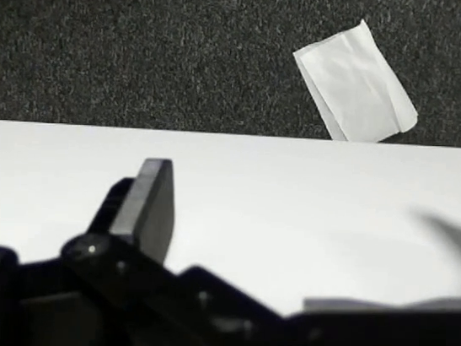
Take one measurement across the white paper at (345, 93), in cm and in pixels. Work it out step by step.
Actual size ≈ 13.8 cm
Edges: (317, 107), (392, 71)
Size in the image = √((392 − 317)² + (107 − 71)²) = 83 px
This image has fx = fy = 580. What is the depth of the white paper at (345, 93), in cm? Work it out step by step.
Distance = focal length × actual size ÷ size in the image = 580 × 13.8 ÷ 83 = 96.4 cm
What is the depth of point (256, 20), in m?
0.952
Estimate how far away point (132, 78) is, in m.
0.963
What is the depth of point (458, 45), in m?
0.973
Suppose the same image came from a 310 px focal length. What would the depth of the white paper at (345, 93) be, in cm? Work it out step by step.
Distance = focal length × actual size ÷ size in the image = 310 × 13.8 ÷ 83 = 51.5 cm
